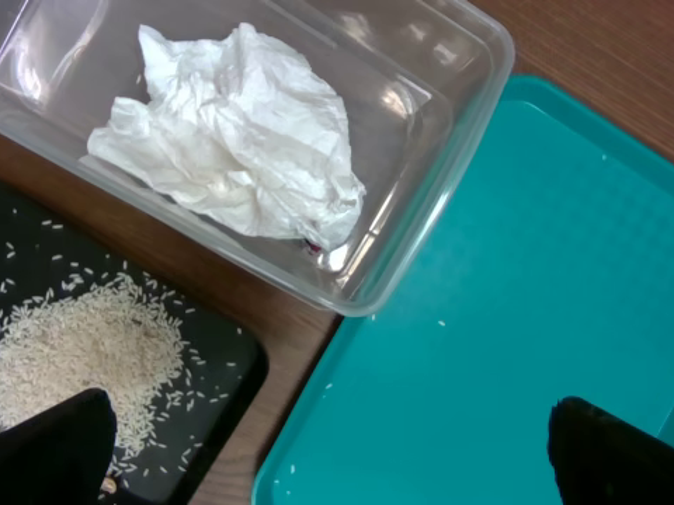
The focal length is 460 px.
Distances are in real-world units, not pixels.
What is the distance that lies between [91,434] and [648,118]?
449 millimetres

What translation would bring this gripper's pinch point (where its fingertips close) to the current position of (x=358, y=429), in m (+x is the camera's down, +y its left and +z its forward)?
(0.105, -0.018, 0.261)

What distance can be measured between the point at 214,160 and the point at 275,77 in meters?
0.067

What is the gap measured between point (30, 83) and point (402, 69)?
0.885ft

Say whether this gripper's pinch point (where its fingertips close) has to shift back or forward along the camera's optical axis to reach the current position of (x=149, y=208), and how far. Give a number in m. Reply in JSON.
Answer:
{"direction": "forward", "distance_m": 0.195}

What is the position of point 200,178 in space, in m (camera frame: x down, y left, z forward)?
(-0.047, 0.088, 0.294)

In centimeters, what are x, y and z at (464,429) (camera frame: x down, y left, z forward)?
(14.3, -10.2, 36.6)

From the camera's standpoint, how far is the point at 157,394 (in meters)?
0.337

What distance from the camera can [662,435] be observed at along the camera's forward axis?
1.268ft

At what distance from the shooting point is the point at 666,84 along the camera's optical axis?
381 mm

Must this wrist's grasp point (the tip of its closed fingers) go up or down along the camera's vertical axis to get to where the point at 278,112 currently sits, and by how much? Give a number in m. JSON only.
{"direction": "up", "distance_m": 0.123}

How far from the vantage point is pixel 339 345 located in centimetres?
34.9

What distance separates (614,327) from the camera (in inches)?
14.91

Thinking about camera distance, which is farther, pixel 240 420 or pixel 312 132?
pixel 240 420

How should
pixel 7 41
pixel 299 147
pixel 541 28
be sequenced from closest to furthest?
pixel 299 147 → pixel 7 41 → pixel 541 28

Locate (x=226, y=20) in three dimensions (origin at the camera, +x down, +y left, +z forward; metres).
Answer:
(-0.172, 0.082, 0.336)

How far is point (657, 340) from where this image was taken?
384 millimetres

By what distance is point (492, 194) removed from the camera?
0.364 metres

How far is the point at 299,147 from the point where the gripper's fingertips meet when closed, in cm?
22.1

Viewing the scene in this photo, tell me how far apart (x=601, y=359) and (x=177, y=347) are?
34.2cm

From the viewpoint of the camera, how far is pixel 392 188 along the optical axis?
35.2 cm

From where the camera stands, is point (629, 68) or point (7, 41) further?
point (629, 68)

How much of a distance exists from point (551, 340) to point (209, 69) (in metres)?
0.332

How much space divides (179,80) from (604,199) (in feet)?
1.123

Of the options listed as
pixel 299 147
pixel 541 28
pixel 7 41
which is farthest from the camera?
pixel 541 28

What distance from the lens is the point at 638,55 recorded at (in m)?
0.377
